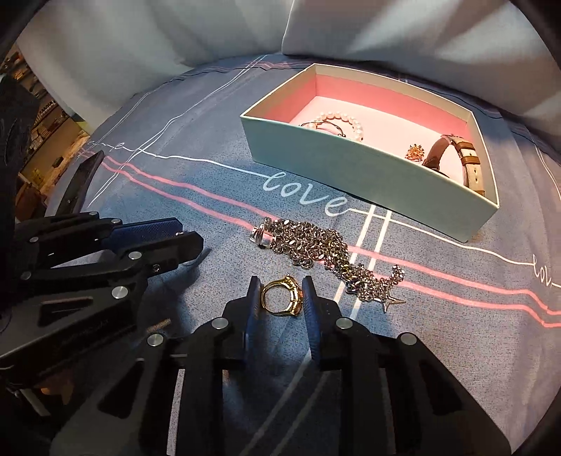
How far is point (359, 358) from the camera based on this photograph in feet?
0.18

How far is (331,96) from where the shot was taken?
237mm

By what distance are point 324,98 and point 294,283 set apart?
23.5 centimetres

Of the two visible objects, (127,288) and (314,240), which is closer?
(127,288)

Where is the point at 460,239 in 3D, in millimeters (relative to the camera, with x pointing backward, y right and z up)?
(-120, 137, -10)

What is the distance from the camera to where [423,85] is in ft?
0.80

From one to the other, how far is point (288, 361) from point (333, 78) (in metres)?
0.28

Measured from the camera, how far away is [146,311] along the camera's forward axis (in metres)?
0.12

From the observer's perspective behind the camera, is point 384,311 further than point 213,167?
No

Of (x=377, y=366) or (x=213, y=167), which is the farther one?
(x=213, y=167)

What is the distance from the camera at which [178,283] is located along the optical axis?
0.426 feet

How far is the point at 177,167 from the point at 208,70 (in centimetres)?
40.3

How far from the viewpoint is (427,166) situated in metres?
0.15

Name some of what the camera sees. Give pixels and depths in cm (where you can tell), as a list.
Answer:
- pearl bracelet [345,118]
- open mint box [351,165]: 13.6 cm
- silver chain [316,253]
- brooch [416,153]: 16.8 cm
- brown-strapped watch [456,154]
- chunky gold ring [296,298]

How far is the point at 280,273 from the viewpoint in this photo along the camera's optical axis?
0.432 ft

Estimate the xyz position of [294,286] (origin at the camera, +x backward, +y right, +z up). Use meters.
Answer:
(-0.125, 0.008, -0.035)

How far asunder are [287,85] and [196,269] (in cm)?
18.5

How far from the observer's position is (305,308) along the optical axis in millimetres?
105
